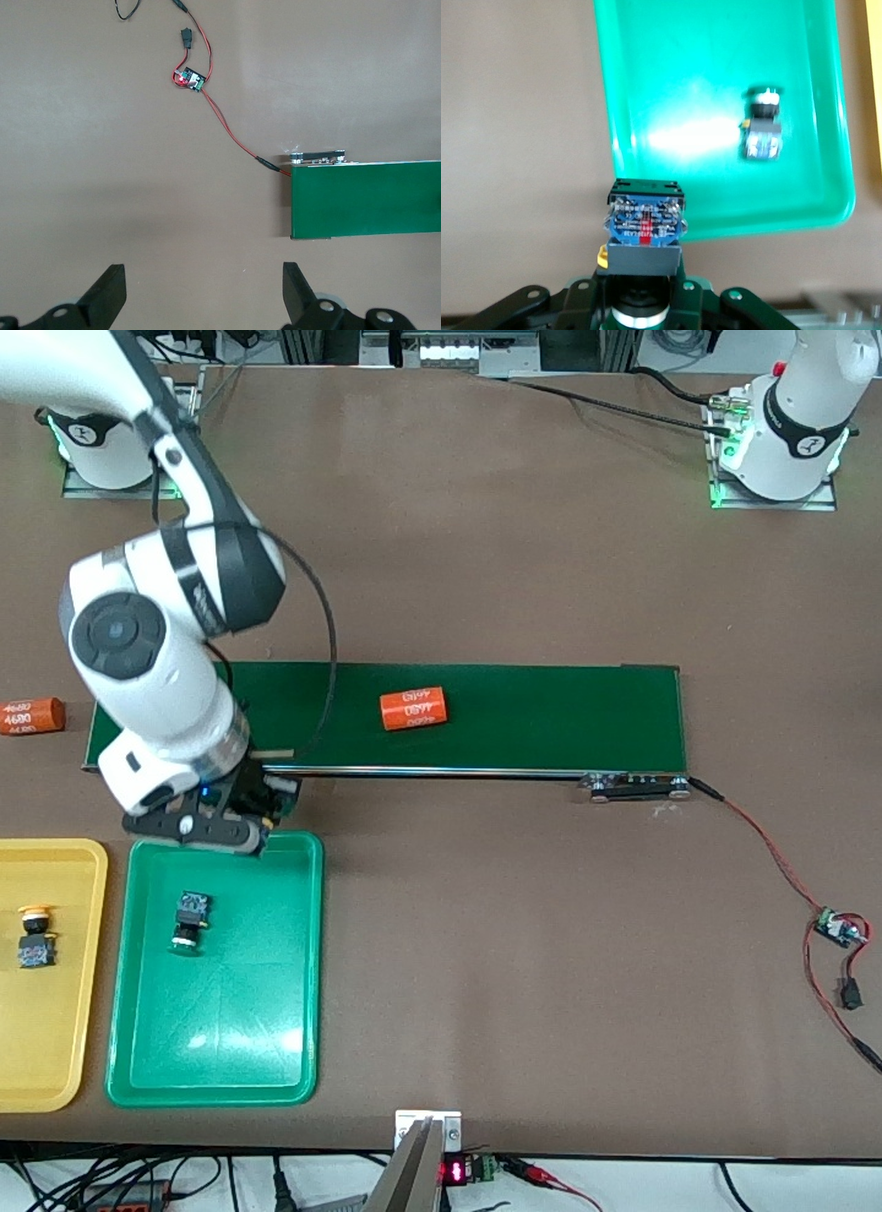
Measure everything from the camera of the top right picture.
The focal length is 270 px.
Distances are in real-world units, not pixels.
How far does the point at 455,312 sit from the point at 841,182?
490 millimetres

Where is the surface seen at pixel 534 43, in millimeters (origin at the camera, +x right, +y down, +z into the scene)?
(-155, -149, 333)

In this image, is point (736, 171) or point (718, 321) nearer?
point (718, 321)

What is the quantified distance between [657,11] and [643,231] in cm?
29.1

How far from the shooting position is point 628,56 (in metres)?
0.322

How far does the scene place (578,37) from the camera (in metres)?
0.328

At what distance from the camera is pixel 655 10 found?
31.9 cm

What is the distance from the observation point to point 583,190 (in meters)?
0.331

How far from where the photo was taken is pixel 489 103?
13.33 inches

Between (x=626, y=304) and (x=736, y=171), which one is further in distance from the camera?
(x=736, y=171)

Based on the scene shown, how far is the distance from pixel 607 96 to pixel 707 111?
0.114 meters

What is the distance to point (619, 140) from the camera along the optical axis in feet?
0.999

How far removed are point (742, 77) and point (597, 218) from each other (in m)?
0.239

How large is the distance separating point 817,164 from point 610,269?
0.910 ft

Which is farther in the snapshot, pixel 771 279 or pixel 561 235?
pixel 561 235

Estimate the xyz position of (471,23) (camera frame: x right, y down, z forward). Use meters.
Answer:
(-0.236, -0.176, 0.339)

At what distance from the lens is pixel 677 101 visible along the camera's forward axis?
31.9cm

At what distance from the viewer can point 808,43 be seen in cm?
30.4

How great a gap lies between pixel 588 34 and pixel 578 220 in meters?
0.226

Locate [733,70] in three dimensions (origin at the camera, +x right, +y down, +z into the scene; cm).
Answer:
(8.3, -10.9, 31.4)

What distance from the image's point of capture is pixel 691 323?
8.7 cm
